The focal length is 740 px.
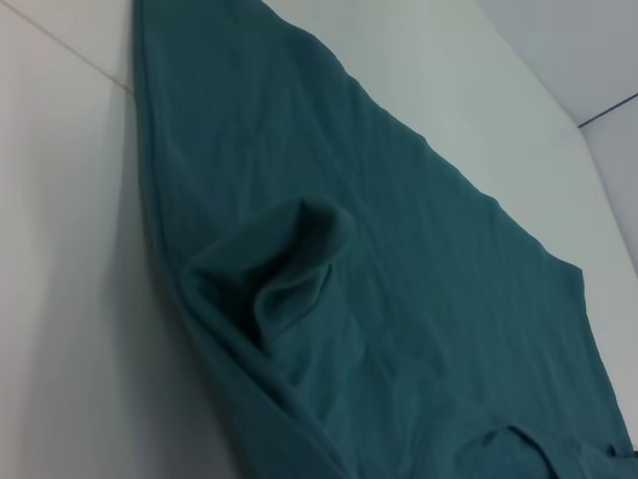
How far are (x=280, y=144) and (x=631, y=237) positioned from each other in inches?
30.27

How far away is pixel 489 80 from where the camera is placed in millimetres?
837

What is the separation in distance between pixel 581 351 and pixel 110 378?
499 millimetres

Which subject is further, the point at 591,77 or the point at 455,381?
the point at 591,77

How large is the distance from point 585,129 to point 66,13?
3.181ft

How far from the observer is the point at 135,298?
267mm

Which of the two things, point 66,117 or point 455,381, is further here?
point 455,381

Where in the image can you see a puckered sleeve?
(278, 283)

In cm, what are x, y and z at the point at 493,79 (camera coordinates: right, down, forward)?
(19.8, -18.2, 85.6)

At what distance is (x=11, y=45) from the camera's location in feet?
0.905

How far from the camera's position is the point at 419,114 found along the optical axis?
1.961 feet

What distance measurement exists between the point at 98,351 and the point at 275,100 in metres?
0.211

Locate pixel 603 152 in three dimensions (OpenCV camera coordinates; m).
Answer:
(0.413, -0.127, 1.102)

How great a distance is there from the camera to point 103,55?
1.038 feet

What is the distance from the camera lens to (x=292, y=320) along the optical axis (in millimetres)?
319

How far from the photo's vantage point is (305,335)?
0.328 meters

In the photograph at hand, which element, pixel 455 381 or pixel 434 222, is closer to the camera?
pixel 455 381

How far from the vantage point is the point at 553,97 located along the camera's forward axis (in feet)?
3.568
